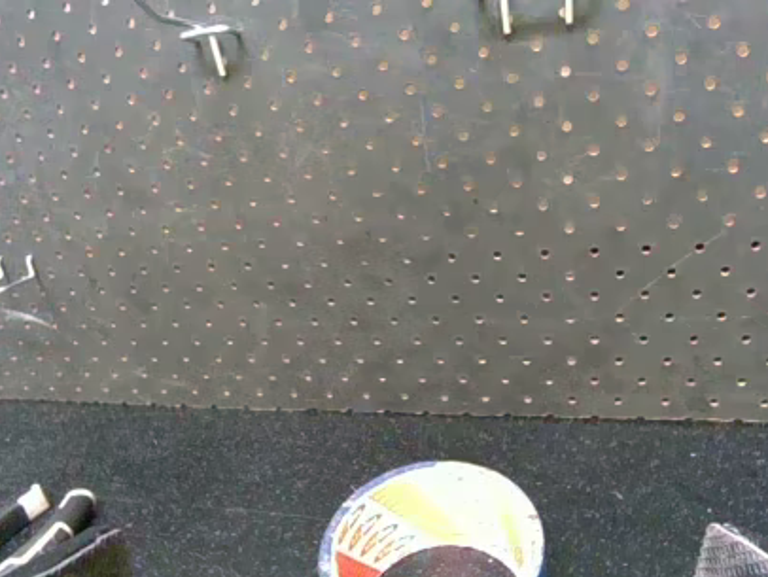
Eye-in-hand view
Query: distance from camera to the tape roll? (Unit: cm) Roughly is fine. Spell it out.
Result: Twenty-nine centimetres.
Query: What's the planar correction from the current tool axis to the tape roll? (Unit: cm) Roughly is fine. Spell it out.
Result: Right by one centimetre, then down by fifteen centimetres.
